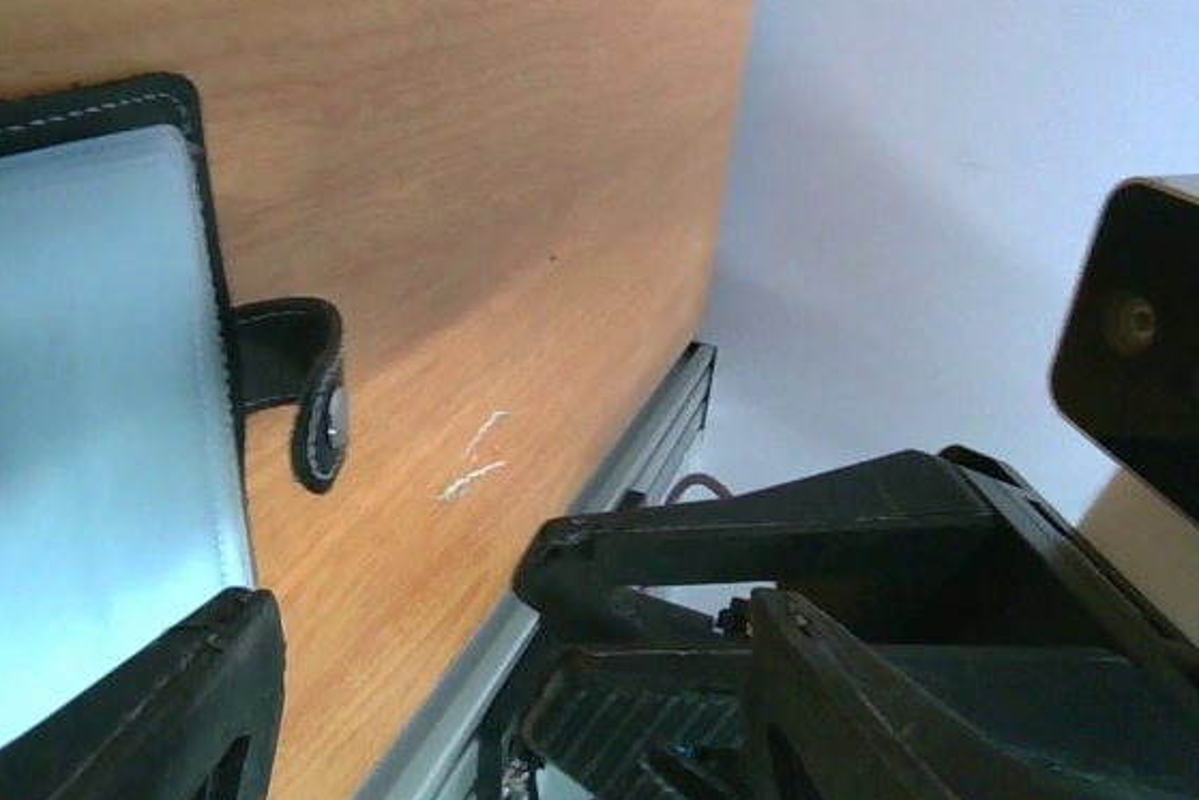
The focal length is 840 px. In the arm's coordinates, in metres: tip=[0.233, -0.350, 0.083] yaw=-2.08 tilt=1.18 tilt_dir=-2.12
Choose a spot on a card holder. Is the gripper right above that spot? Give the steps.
Card holder: pixel (48, 372)
Spot straight below the gripper: (96, 495)
Error right in the picture ~ -0.001 m
Error up in the picture ~ 0.021 m
Picture right, in the arm's axes = (cos(yaw), sin(yaw)) = (cos(-2.08), sin(-2.08)) = (-0.487, -0.873)
Picture up, in the arm's axes = (-sin(yaw), cos(yaw)) = (0.873, -0.487)
Move = error right * picture right + error up * picture up = -0.001 * (-0.487, -0.873) + 0.021 * (0.873, -0.487) = (0.019, -0.009) m
New position = tip + move = (0.233, -0.350) + (0.019, -0.009) = (0.252, -0.359) m
Length of the move = sqrt(0.019**2 + (-0.009)**2) = 0.021 m
Lined up (within 0.02 m)? 0.021 >= 0.02, so no
